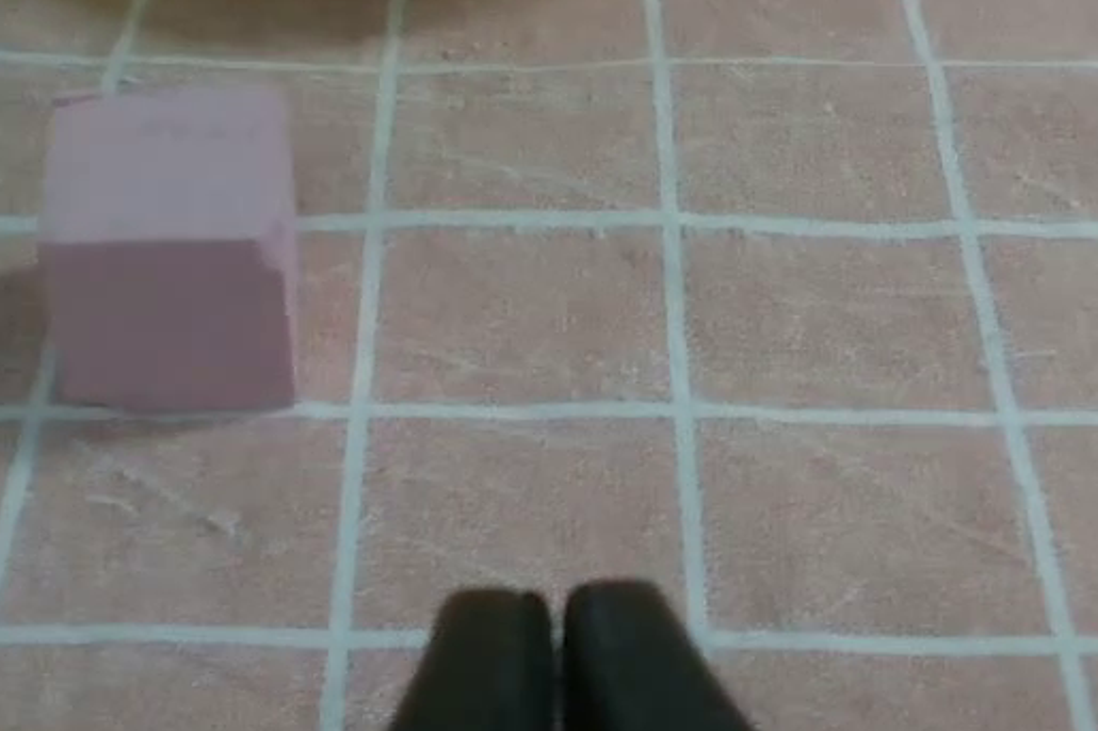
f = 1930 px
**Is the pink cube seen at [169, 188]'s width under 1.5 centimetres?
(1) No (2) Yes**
(1)

